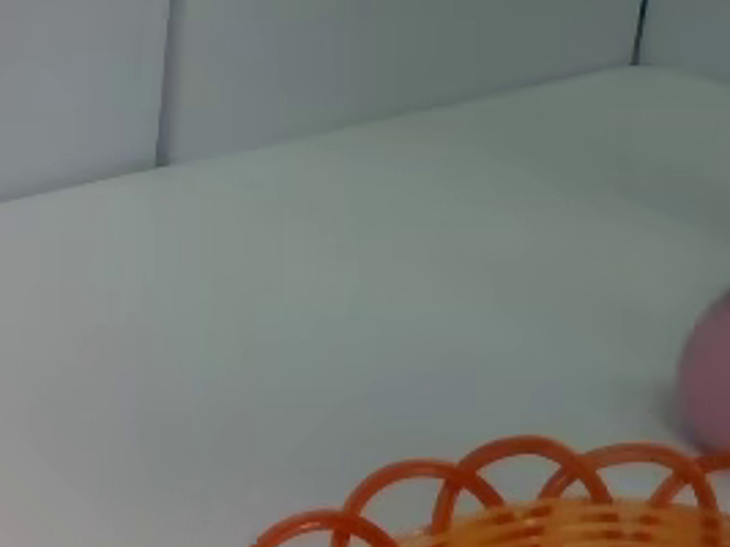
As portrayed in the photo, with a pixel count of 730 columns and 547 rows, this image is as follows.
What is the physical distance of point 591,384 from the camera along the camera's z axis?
0.49 metres

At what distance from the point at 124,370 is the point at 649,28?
0.51m

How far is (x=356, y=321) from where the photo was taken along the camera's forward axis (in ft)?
1.71

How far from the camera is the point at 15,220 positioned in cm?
57.1

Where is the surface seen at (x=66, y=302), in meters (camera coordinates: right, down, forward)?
(-0.090, 0.008, 0.510)

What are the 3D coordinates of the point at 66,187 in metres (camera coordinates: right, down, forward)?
(-0.108, -0.031, 0.608)

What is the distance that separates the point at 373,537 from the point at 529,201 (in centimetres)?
33.9

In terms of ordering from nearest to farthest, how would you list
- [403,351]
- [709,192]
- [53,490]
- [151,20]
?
[53,490], [403,351], [151,20], [709,192]

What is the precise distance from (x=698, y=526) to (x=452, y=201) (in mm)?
298

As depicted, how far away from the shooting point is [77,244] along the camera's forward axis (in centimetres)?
55.6

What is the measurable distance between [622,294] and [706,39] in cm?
35.7

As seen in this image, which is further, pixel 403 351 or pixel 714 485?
pixel 403 351

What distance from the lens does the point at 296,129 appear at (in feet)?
2.28

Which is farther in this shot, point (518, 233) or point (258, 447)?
point (518, 233)

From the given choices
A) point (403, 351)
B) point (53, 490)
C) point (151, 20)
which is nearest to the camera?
point (53, 490)

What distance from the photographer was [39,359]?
470mm

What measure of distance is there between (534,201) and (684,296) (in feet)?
0.34

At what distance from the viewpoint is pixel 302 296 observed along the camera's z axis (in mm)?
533

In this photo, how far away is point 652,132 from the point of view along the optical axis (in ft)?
2.55

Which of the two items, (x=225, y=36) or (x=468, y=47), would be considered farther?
(x=468, y=47)

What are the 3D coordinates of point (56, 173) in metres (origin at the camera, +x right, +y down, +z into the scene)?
(-0.111, -0.036, 0.601)

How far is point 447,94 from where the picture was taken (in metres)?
0.77

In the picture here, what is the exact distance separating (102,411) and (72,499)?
4.6 centimetres
